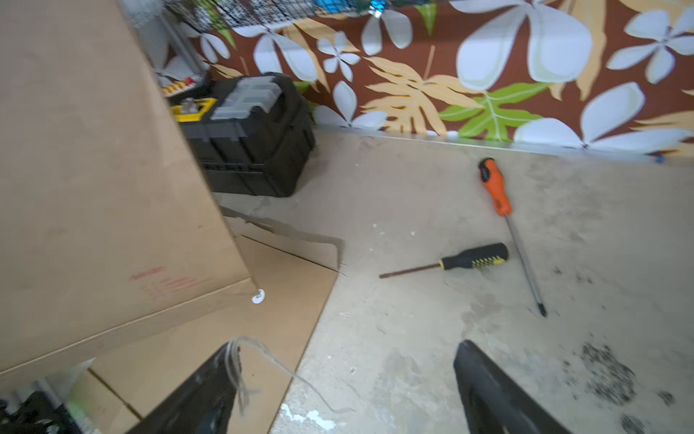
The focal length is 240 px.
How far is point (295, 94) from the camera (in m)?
0.524
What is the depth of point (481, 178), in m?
0.442
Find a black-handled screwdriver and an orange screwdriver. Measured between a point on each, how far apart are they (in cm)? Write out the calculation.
Black-handled screwdriver: at (488, 255), depth ≈ 35.5 cm
Orange screwdriver: at (492, 178), depth ≈ 42.0 cm
Difference across the image ≈ 12.3 cm
Depth difference = 42.0 - 35.5 = 6.5 cm
Distance = sqrt(difference across the image^2 + depth difference^2) = sqrt(12.3^2 + 6.5^2) = 13.9 cm
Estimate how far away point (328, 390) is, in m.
0.334
